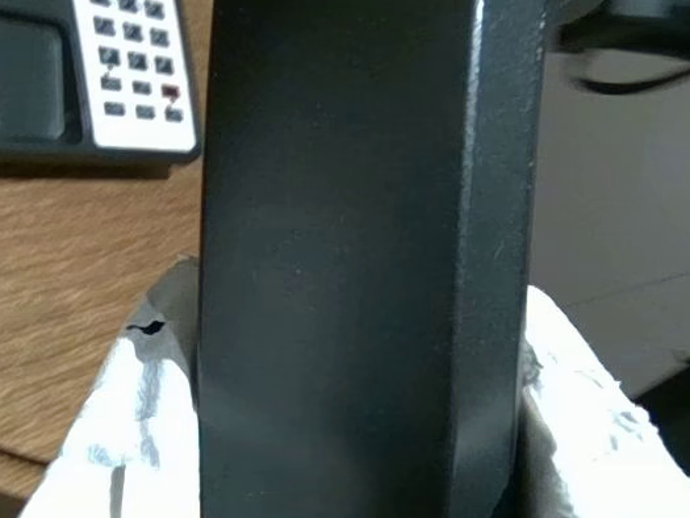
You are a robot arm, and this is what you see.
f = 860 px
Between pixel 146,258 and pixel 672,136, what's closest to the camera?
pixel 146,258

How far away does pixel 598,174 sit from the point where this was shot?
0.985 m

is pixel 75,191 further away than 0.89 m from cam
no

So how far away from us is pixel 33,433 in this picture?
0.365 m

From where this photo was taken, how far away is pixel 657,200?
0.958 m

Distance of pixel 61,151 relative to pixel 75,191?
0.044 m

